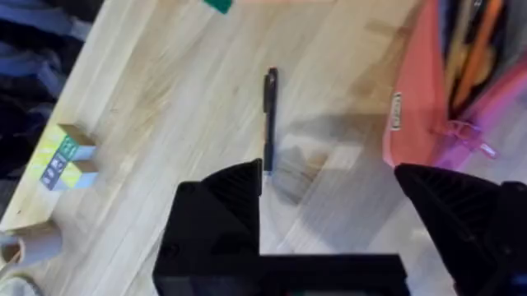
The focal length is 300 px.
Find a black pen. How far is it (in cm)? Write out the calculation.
Location: (269, 116)
Edges: (270, 68), (270, 171)
Span in the image = 171 - 68 = 103 px
Physical span ≈ 12.6 cm
Distance = focal length · physical span / span in the image = 300 · 12.6 / 103 = 36.7 cm
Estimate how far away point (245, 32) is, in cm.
38.8
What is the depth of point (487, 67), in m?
0.279
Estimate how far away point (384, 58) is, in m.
0.339
